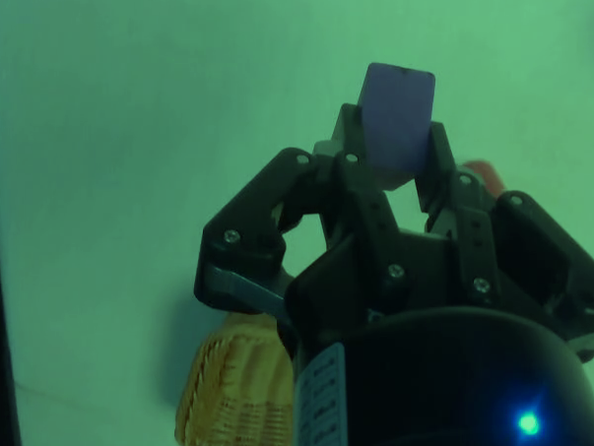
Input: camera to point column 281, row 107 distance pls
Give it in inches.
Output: 16.0 inches from the camera.
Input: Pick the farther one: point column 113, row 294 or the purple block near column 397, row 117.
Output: Point column 113, row 294, I'd say.
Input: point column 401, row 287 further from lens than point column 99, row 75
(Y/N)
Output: N
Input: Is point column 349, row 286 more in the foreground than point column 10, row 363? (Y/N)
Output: Y
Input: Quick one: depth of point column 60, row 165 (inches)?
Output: 17.0 inches.
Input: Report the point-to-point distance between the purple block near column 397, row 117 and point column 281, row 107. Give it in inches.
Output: Around 7.6 inches, point to point.
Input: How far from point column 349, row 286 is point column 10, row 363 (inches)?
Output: About 20.4 inches, straight-line.
